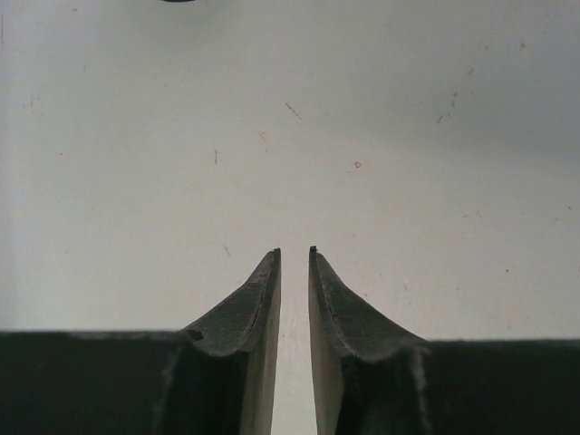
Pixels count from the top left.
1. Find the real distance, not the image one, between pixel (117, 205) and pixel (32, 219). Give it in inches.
~4.0in
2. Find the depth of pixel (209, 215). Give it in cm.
~29.8cm
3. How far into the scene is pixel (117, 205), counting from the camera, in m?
~0.326m
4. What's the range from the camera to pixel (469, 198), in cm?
~23.5cm
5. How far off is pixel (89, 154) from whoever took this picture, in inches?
~13.0in
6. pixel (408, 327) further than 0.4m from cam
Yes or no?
no
